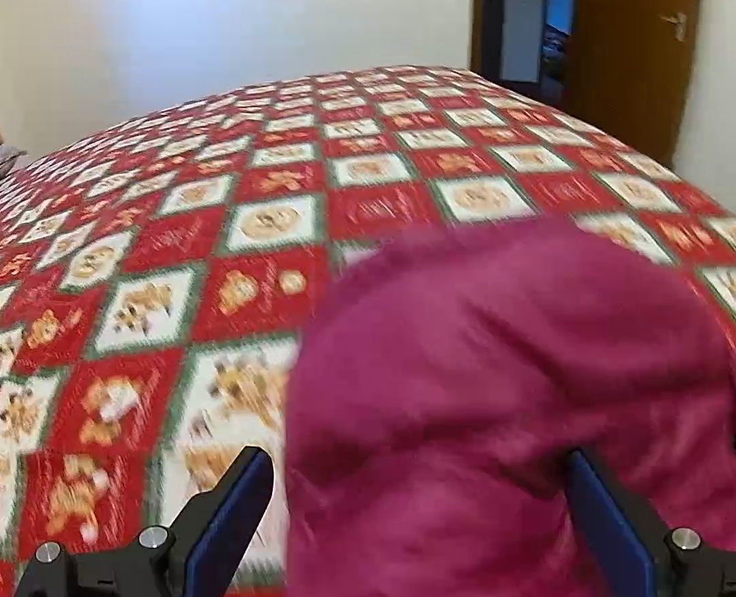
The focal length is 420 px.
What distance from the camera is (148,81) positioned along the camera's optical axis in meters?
1.63

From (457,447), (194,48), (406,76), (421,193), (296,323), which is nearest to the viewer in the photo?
(457,447)

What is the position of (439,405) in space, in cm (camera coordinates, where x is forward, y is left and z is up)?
(9.6, -1.7, -2.6)

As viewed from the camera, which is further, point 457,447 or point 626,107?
point 626,107

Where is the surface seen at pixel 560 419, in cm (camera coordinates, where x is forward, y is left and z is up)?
(9.8, -5.0, -3.2)

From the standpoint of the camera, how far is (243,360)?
23.7 cm

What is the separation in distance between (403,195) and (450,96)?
45.4 cm

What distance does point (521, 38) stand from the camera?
3.28m

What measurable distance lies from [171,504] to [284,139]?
528 millimetres

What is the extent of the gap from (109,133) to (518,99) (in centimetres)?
107.9

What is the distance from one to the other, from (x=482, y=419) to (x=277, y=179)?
15.72 inches

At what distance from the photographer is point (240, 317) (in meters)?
0.27

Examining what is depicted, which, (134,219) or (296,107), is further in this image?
(296,107)

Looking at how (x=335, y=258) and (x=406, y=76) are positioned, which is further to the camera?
(x=406, y=76)

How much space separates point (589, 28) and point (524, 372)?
2.75m

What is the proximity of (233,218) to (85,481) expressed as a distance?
266 mm

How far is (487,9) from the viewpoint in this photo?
120.00 inches

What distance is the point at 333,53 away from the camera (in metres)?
1.82

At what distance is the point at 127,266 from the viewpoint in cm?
33.2

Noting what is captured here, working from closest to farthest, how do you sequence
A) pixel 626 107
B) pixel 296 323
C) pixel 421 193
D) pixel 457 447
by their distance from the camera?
pixel 457 447 < pixel 296 323 < pixel 421 193 < pixel 626 107

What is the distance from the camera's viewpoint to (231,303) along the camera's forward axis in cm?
28.1

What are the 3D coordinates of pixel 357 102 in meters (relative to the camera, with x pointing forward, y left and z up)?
(0.736, 0.028, 0.377)

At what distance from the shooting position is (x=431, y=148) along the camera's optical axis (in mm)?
491
